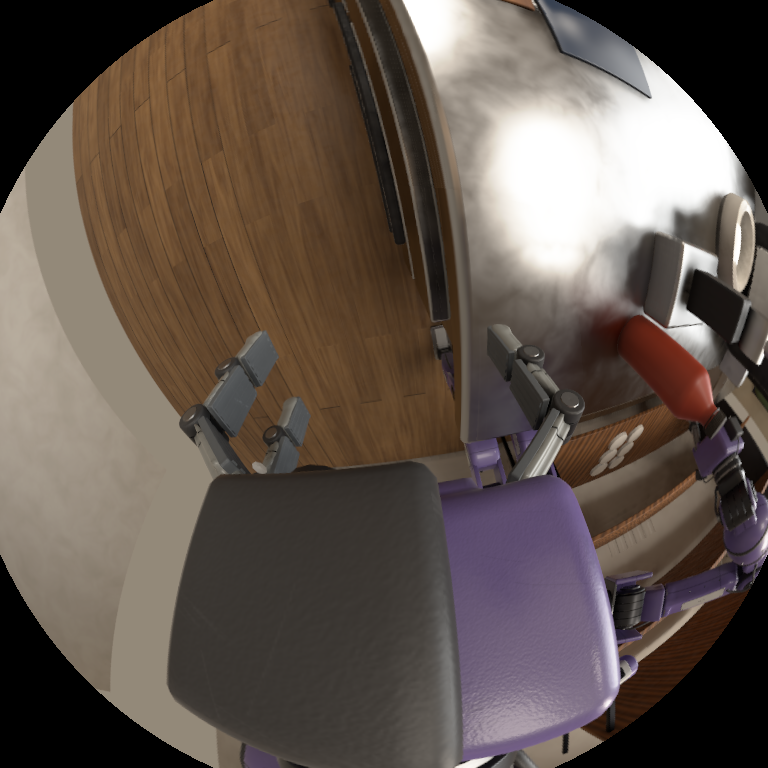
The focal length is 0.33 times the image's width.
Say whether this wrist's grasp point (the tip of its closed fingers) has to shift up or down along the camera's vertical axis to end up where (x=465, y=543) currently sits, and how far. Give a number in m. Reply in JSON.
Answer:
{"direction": "down", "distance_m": 0.042}

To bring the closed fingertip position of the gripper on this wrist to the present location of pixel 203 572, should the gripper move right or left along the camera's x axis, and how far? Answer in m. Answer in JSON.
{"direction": "left", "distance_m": 0.020}

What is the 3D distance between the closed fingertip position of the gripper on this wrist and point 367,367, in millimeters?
1297

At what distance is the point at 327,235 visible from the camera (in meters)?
0.98

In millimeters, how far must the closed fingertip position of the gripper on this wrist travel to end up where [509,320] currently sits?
202

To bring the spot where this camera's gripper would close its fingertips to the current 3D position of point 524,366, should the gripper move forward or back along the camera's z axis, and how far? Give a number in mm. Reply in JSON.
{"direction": "back", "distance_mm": 48}

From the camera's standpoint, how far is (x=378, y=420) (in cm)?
171.9

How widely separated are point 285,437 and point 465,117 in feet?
1.03

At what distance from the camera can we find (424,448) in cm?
192.9

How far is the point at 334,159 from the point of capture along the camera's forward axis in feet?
2.49

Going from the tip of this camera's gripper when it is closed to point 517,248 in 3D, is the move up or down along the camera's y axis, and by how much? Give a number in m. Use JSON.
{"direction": "up", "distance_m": 0.129}

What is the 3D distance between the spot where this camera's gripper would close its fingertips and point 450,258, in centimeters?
17.7

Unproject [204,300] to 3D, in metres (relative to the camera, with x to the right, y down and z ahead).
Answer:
(-1.017, -0.473, 1.130)

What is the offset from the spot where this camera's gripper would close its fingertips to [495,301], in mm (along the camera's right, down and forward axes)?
(127, -78, 105)

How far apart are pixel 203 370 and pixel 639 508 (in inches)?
133.17

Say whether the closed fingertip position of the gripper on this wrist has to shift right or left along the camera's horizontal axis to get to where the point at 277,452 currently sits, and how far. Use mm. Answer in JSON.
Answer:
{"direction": "left", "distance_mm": 62}

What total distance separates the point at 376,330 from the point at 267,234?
0.74 m

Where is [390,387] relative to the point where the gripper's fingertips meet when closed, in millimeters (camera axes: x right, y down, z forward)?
(39, 37, 1385)

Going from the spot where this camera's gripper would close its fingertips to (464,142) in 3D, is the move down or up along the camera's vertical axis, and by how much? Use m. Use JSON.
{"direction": "up", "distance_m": 0.211}

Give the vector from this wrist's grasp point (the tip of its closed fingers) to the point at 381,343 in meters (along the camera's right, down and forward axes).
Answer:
(-0.014, -0.201, 1.194)
